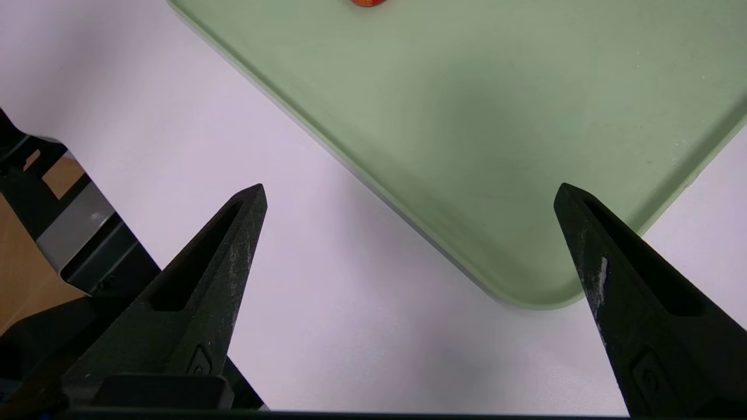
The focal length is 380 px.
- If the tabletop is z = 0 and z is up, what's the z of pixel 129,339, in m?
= 0.168
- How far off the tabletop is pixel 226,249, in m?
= 0.146
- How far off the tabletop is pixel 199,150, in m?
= 0.000
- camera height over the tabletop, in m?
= 0.225
